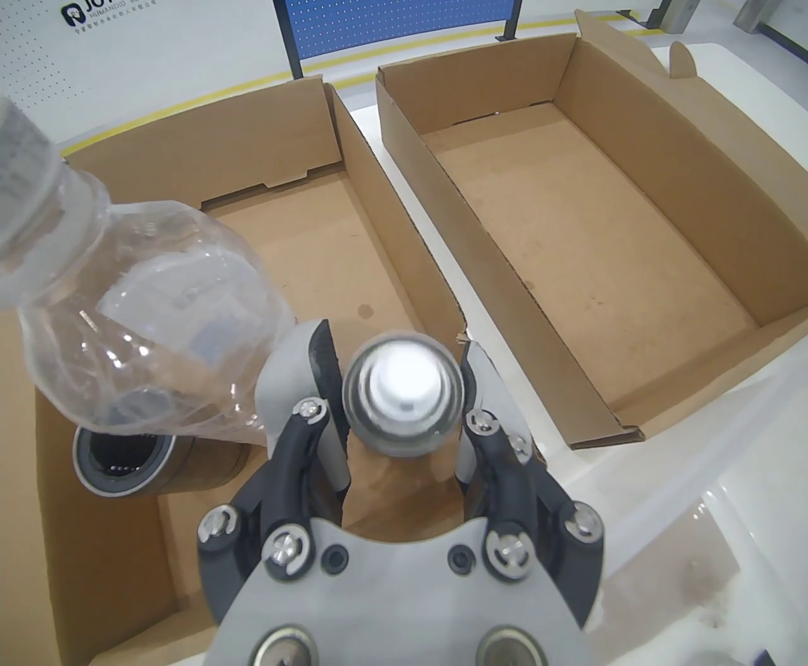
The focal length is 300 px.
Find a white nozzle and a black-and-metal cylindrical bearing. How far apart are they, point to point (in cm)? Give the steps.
White nozzle: at (402, 393), depth ≈ 9.7 cm
Black-and-metal cylindrical bearing: at (124, 449), depth ≈ 13.3 cm
Offset across the image ≈ 13.3 cm
Depth offset = 13.3 - 9.7 = 3.6 cm
Total distance = √(offset across the image² + depth offset²) = √(13.3² + 3.6²) = 13.8 cm
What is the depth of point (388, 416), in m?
0.10
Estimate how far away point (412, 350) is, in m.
0.10
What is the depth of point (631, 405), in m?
0.20
